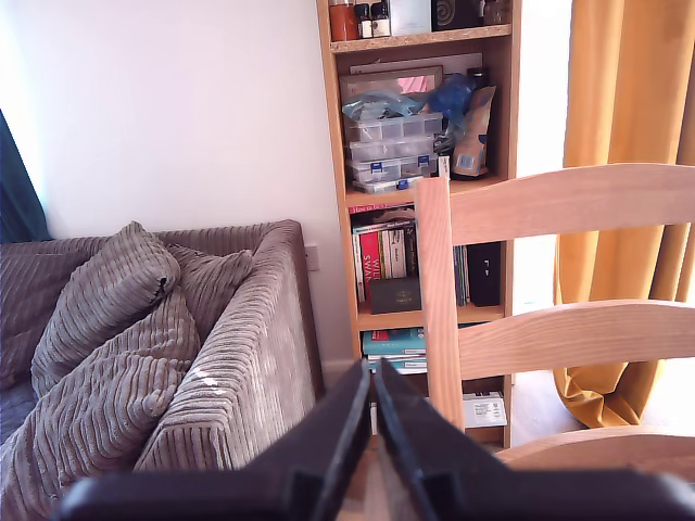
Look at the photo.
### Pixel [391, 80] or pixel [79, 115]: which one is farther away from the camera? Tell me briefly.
Pixel [79, 115] is the more distant one.

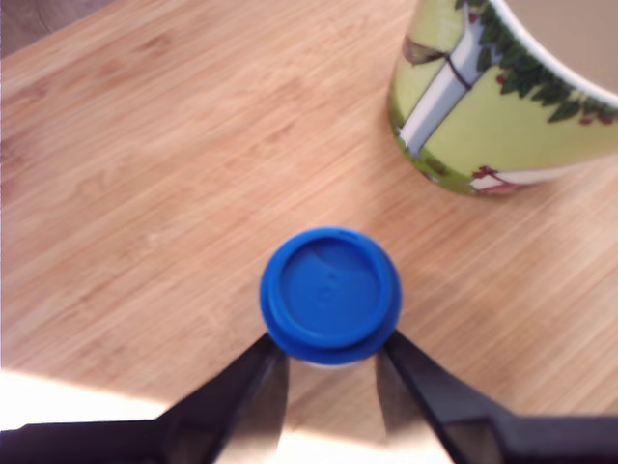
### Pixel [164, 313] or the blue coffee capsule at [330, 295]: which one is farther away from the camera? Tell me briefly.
Pixel [164, 313] is the more distant one.

